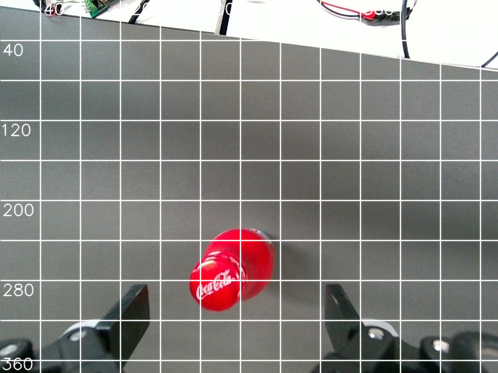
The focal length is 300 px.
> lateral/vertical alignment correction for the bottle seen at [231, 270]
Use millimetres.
1 millimeter to the left / 13 millimeters up
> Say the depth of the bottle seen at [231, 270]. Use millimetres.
147 millimeters
